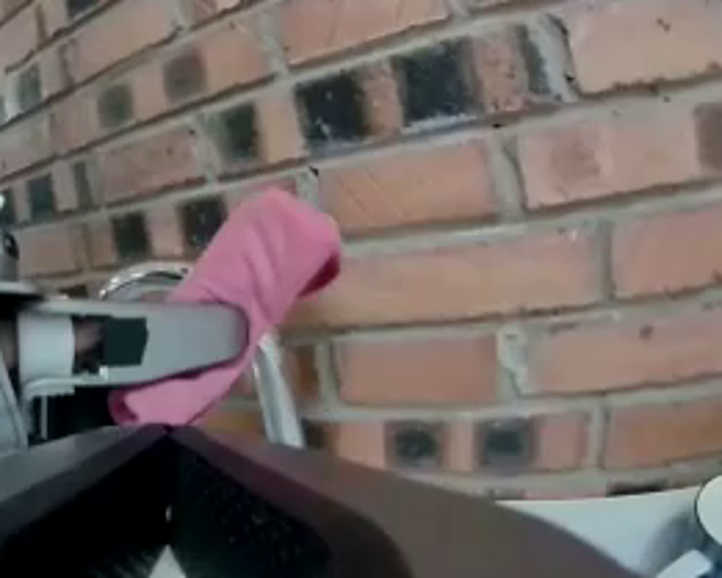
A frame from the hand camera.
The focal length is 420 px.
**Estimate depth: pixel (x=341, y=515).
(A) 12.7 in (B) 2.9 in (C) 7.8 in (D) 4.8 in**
B

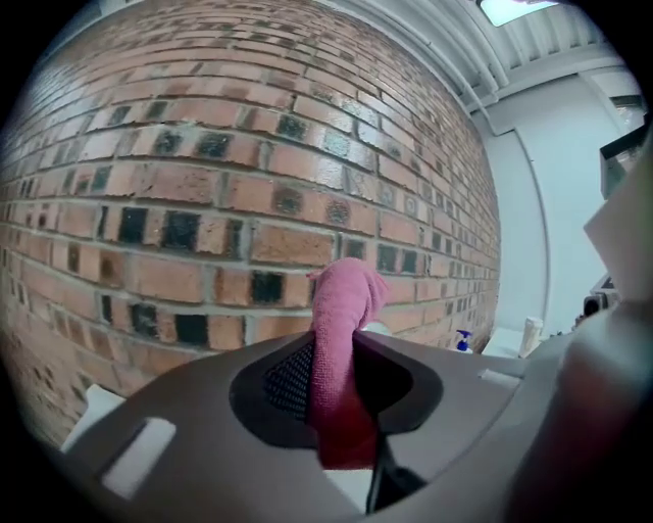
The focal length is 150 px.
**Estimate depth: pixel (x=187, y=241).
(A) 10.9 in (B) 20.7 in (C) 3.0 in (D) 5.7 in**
D

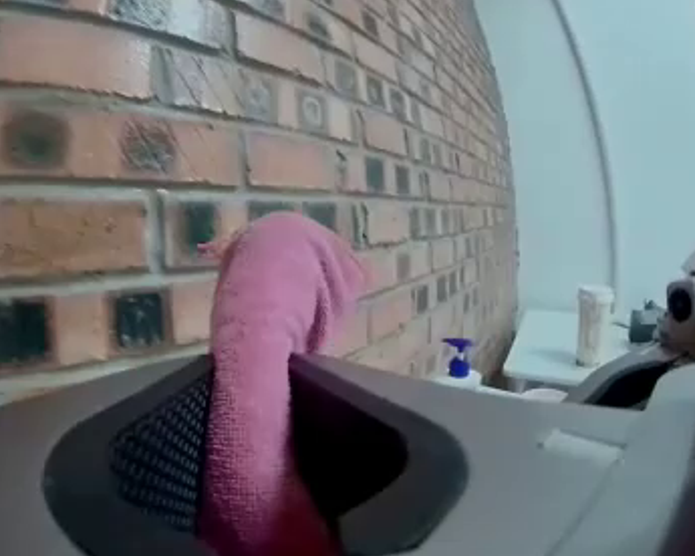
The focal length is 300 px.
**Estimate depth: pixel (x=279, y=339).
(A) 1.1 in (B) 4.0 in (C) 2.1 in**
B

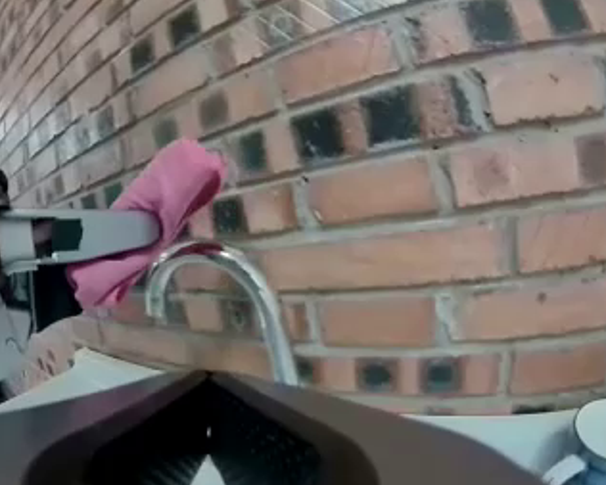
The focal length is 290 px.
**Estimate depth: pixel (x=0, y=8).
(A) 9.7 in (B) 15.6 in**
B

